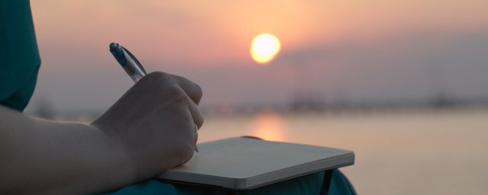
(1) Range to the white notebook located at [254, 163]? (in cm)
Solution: approx. 87.6 cm
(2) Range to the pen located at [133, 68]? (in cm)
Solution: approx. 91.5 cm
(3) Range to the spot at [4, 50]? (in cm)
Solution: approx. 72.5 cm
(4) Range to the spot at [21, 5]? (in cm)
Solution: approx. 75.4 cm
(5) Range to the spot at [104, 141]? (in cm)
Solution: approx. 77.6 cm
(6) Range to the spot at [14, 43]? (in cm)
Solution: approx. 73.0 cm
